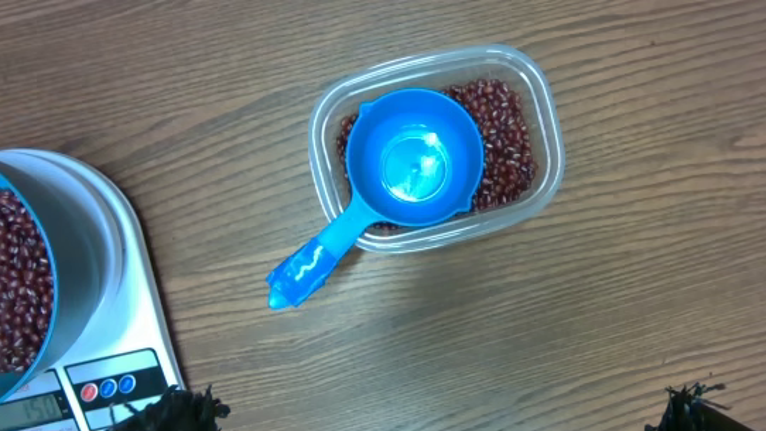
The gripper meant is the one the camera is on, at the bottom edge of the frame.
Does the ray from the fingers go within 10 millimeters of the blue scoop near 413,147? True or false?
False
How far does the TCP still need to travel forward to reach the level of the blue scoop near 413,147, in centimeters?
24.8
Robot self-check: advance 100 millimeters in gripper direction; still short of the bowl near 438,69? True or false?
True
